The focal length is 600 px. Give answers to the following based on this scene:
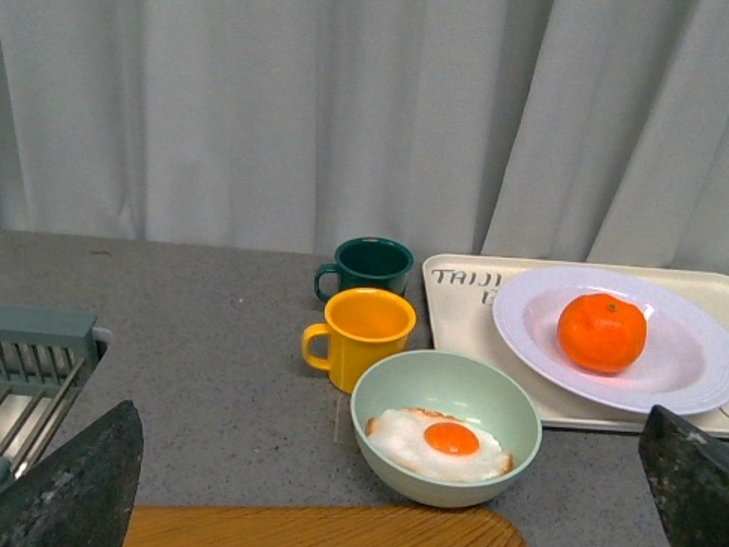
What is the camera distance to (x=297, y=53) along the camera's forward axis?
0.61m

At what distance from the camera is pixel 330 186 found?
69.0 cm

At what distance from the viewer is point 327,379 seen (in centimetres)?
52.7

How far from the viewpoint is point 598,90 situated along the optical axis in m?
0.63

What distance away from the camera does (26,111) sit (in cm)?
63.3

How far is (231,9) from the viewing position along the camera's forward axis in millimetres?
587

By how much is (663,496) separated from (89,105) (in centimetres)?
68.2

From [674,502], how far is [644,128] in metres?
0.62

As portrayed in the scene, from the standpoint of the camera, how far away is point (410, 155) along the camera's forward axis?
65.8cm

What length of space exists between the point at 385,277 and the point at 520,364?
15.2 centimetres

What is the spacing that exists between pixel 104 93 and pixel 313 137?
23.2 centimetres

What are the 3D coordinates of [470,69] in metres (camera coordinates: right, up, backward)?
(0.103, 0.199, -0.606)

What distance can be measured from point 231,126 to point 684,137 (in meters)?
0.47

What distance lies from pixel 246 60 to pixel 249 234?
19.8 cm

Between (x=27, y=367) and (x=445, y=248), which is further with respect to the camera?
(x=445, y=248)

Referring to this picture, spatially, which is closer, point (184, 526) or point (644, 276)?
point (184, 526)

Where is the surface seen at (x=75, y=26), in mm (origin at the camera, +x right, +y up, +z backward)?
(-290, 248, -598)

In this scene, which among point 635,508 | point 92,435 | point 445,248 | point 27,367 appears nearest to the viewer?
point 92,435

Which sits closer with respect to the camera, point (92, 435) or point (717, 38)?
point (92, 435)

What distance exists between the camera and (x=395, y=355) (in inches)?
18.62

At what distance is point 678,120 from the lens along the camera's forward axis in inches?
24.64

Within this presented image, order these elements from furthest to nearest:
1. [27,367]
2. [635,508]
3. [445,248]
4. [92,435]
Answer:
[445,248] → [27,367] → [635,508] → [92,435]

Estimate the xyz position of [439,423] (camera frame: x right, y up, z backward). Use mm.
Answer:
(58, -116, -460)
